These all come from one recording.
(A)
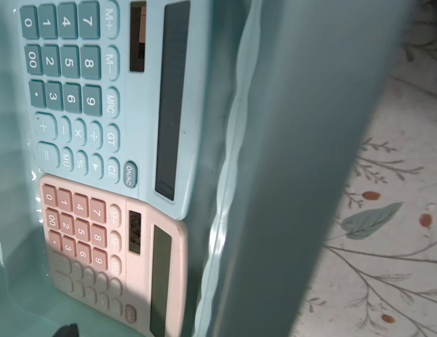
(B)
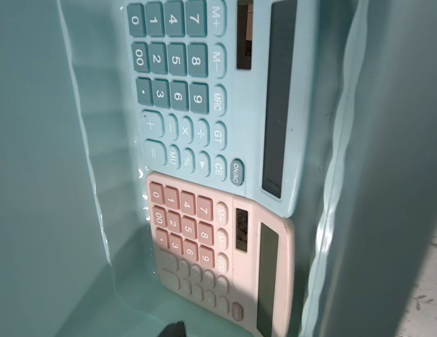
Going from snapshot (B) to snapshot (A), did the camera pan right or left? right
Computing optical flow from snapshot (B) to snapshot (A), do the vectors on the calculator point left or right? left
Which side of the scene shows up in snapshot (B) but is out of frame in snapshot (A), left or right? left
